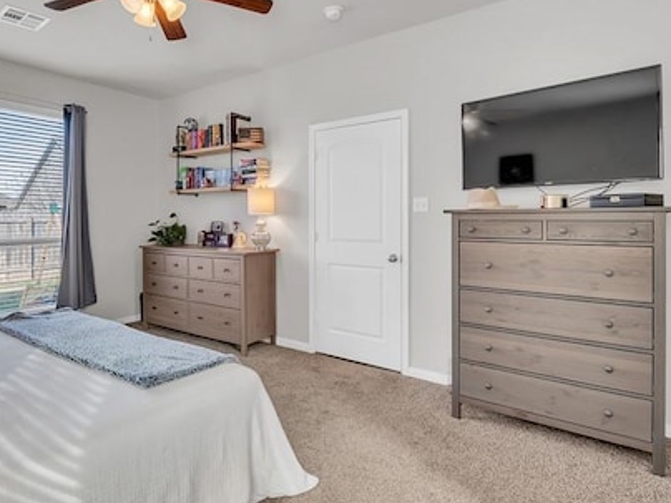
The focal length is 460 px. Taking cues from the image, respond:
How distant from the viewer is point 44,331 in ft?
7.15

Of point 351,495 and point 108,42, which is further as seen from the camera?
point 108,42

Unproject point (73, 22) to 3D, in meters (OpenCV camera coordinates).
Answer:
(-1.82, -1.60, 2.89)

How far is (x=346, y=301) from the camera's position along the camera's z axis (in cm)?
387

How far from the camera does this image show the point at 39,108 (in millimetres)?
3833

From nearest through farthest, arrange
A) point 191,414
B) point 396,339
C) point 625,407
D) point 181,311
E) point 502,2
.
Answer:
point 191,414
point 625,407
point 502,2
point 396,339
point 181,311

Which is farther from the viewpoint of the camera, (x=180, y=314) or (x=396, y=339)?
(x=180, y=314)

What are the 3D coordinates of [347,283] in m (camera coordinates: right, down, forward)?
(0.07, 0.25, 3.85)

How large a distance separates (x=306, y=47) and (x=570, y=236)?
7.92 ft

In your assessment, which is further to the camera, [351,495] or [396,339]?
[396,339]

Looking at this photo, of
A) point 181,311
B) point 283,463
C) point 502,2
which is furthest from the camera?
point 181,311

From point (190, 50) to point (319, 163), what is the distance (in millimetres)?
1419

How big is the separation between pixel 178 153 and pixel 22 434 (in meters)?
3.79

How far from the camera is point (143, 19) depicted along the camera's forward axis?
1979 mm

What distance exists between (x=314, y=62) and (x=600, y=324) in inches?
111

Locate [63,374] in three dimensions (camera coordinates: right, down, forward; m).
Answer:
(-1.05, 0.48, 1.67)

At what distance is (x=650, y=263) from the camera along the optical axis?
2333 mm

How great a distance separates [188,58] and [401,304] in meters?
2.69

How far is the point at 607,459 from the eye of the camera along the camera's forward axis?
250cm

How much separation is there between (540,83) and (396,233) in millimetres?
1335

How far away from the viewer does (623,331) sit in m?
2.41

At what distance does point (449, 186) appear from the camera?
3328 millimetres

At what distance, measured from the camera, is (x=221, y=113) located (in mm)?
4495
